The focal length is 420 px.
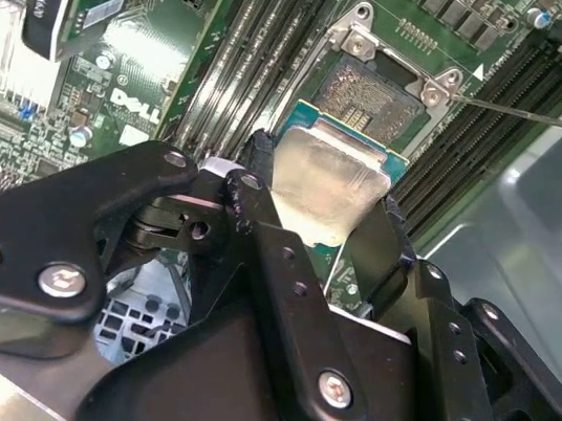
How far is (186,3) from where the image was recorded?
0.186 meters

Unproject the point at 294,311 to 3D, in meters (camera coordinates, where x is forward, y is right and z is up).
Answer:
(0.072, 0.002, -0.018)

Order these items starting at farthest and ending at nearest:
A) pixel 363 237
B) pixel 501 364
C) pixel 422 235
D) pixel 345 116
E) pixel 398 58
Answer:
1. pixel 422 235
2. pixel 345 116
3. pixel 398 58
4. pixel 363 237
5. pixel 501 364

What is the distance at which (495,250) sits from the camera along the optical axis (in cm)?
21.6

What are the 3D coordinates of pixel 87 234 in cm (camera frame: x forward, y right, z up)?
(7.1, -3.3, -0.4)

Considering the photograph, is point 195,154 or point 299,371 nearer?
point 299,371

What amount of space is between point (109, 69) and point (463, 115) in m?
0.180

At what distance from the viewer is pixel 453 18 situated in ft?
0.603

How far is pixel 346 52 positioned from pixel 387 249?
0.106m

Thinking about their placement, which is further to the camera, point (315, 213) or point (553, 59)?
point (553, 59)

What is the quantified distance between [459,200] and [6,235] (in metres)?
0.233

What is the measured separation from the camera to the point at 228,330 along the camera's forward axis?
71mm

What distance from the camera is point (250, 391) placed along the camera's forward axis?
0.063 m

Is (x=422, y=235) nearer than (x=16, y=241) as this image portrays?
No

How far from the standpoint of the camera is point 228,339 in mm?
69

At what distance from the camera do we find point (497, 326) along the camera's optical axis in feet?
0.344

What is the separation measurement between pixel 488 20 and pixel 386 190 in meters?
0.106

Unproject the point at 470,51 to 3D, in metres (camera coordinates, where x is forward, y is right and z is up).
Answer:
(0.195, 0.090, 0.076)

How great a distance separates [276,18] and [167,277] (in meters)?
0.198

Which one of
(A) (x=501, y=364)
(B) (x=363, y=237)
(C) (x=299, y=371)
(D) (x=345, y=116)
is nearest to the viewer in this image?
(C) (x=299, y=371)

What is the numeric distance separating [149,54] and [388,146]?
0.422 feet

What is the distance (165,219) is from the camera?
0.102 meters

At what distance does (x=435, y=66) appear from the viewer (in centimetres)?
19.9
